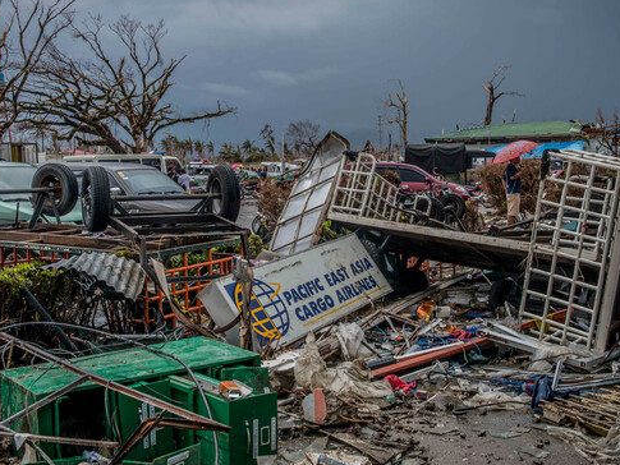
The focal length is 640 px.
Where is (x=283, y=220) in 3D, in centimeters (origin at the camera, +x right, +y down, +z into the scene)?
(-51, -23, 1212)

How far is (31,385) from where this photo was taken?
420cm

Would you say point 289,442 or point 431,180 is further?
point 431,180

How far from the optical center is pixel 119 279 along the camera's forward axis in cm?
619

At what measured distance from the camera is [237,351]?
17.0 ft

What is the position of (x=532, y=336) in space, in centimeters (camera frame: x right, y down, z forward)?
(282, 132, 820)

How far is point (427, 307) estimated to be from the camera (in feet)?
32.3

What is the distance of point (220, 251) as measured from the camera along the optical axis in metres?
9.48

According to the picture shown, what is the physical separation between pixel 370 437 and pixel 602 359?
3.16m

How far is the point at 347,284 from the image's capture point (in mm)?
9511

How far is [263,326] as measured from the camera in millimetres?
7844

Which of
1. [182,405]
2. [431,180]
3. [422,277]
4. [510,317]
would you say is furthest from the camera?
[431,180]

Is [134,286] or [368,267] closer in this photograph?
[134,286]

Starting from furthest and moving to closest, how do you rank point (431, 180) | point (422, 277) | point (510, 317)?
point (431, 180) → point (422, 277) → point (510, 317)

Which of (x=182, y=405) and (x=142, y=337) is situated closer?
(x=182, y=405)

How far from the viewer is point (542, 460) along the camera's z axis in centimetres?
510

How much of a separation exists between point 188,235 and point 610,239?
4.82 m

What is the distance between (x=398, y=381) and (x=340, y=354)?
1.02 m

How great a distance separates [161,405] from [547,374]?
4.72 meters

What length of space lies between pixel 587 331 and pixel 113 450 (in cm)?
613

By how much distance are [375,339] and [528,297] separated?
266 cm

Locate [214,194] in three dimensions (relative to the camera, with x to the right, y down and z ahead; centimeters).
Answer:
(-128, -50, 849)

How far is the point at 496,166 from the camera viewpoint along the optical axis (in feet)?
68.8
